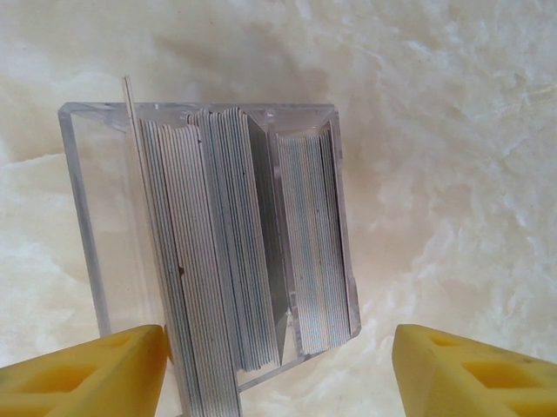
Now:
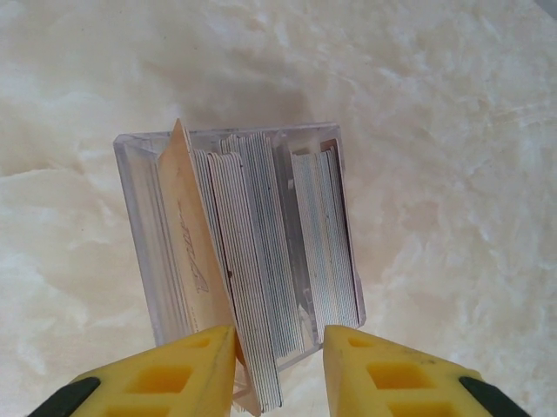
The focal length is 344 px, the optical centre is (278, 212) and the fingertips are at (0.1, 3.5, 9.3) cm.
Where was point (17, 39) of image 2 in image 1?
[26, 16]
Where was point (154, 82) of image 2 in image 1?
[169, 59]
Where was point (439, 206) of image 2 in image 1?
[472, 189]
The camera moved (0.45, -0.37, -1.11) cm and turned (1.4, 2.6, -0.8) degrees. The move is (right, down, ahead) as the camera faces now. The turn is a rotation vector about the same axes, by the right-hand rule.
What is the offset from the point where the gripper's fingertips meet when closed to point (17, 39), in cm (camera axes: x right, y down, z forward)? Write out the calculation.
In image 1: (26, 16)
Lens distortion: small
Corrected for the turn = (26, 16) rotated by (-1.4, -2.6, 0.8) degrees = (8, 17)
Disparity in y = 17 − 39 = -22 px
Pixels from centre = 17 − 212 = -195 px
Depth = (focal length × move down − pixels from centre × move ahead) / disparity = (344 × (-0.37) − (-195) × (-1.11)) / (-22) = (-127.28 − 216.45) / (-22) = -343.73 / (-22) = 15.6 cm
Right of the camera ≈ -12.0 cm
Down from the camera ≈ -8.0 cm
Offset = (right, down, depth) − fingertips = (-12.0, -8.0, 15.6) − (0.1, 3.5, 9.3) = (-12.1, -11.5, 6.3) cm
If I closed now, would that point be between the fingertips? no
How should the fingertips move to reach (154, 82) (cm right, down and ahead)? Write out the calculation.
In image 1: (169, 59)
Lens distortion: small
Corrected for the turn = (169, 59) rotated by (-1.4, -2.6, 0.8) degrees = (155, 65)
Disparity in y = 65 − 82 = -17 px
Pixels from centre = 65 − 212 = -147 px
Depth = (focal length × move down − pixels from centre × move ahead) / disparity = (344 × (-0.37) − (-147) × (-1.11)) / (-17) = (-127.28 − 163.17) / (-17) = -290.45 / (-17) = 17.1 cm
Right of the camera = (x − centre x) × depth / focal length = (154 − 278) × 17.1 / 344 = -6.2 cm
Down from the camera = (y − centre y) × depth / focal length = (82 − 212) × 17.1 / 344 = -6.5 cm
Offset = (right, down, depth) − fingertips = (-6.2, -6.5, 17.1) − (0.1, 3.5, 9.3) = (-6.3, -10.0, 7.8) cm
If I closed now, would that point be between the fingertips? no
